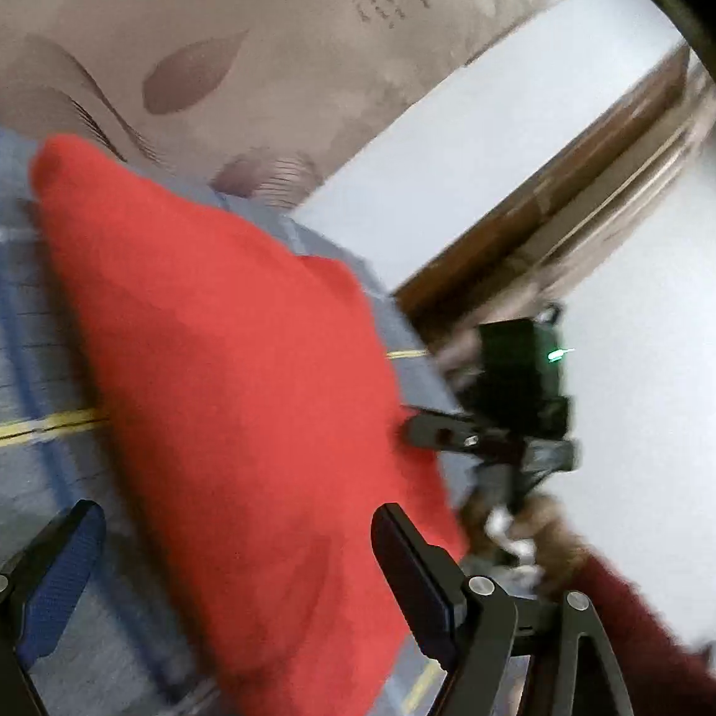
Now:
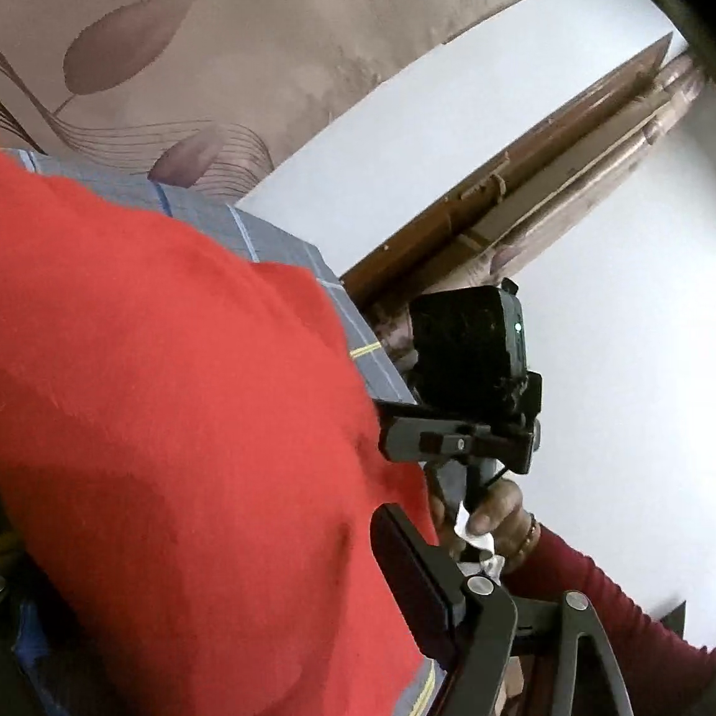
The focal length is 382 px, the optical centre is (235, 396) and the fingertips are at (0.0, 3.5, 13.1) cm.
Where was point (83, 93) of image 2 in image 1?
[158, 114]
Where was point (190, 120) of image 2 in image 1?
[245, 139]
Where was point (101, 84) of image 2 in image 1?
[172, 107]
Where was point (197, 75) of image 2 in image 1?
[250, 101]
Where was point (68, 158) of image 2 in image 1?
[146, 166]
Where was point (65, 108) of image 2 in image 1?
[143, 126]
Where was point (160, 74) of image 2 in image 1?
[219, 100]
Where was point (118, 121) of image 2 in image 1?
[186, 139]
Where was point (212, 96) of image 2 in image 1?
[263, 118]
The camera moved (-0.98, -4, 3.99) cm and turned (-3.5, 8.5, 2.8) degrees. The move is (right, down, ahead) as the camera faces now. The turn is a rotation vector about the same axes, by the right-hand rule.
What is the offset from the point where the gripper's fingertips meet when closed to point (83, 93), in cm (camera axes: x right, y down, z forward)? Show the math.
Match in image 1: (158, 114)
Lens distortion: too large to triangulate
Depth by eye ≈ 15.9 cm
Right of the camera ≈ -9.0 cm
Down from the camera ≈ -18.0 cm
Offset = (right, down, depth) − fingertips = (-9.0, -18.0, 15.9) − (0.0, 3.5, 13.1) = (-9.0, -21.5, 2.8) cm
Between the fingers? no
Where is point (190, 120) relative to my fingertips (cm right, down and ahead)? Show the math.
Match in image 1: (245, 139)
Lens distortion: too large to triangulate
Depth by eye ≈ 23.1 cm
Right of the camera ≈ -3.4 cm
Down from the camera ≈ -20.9 cm
Offset = (right, down, depth) − fingertips = (-3.4, -20.9, 23.1) − (0.0, 3.5, 13.1) = (-3.4, -24.4, 10.0) cm
Between the fingers? no
